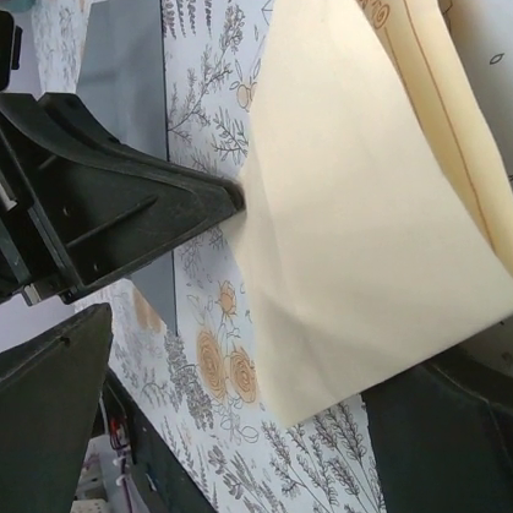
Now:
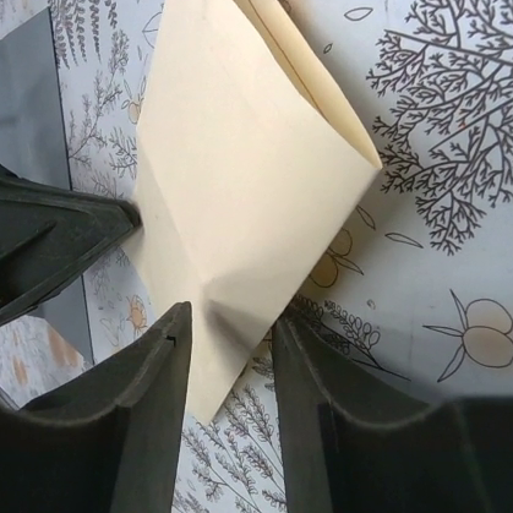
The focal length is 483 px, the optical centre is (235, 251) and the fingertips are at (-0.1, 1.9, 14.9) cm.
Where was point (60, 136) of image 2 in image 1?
[161, 107]
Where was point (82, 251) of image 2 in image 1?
[182, 230]
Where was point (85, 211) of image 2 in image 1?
[188, 189]
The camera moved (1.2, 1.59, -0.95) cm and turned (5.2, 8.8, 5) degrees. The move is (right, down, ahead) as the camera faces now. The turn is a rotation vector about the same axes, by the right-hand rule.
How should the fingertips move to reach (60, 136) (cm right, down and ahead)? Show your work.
In image 1: (161, 107)
Lens distortion: small
Without the rotation = (161, 107) rotated by (-5.2, -8.8, -5) degrees = (74, 159)
Disparity in y = 159 - 136 = 23 px
Pixels from centre = 159 - 251 = -92 px
Depth = (focal length · move down - pixels from centre · move ahead) / disparity = (483 · 1.59 - (-92) · (-0.95)) / 23 = (767.97 - 87.4) / 23 = 680.57 / 23 = 29.6 cm
Right of the camera = (x - centre x) · depth / focal length = (60 - 235) · 29.6 / 483 = -10.7 cm
Down from the camera = (y - centre y) · depth / focal length = (136 - 251) · 29.6 / 483 = -7.0 cm
Offset = (right, down, depth) - fingertips = (-10.7, -7.0, 29.6) - (-0.1, 1.9, 14.9) = (-10.6, -8.9, 14.7) cm
Is that point where the fingertips would close? no
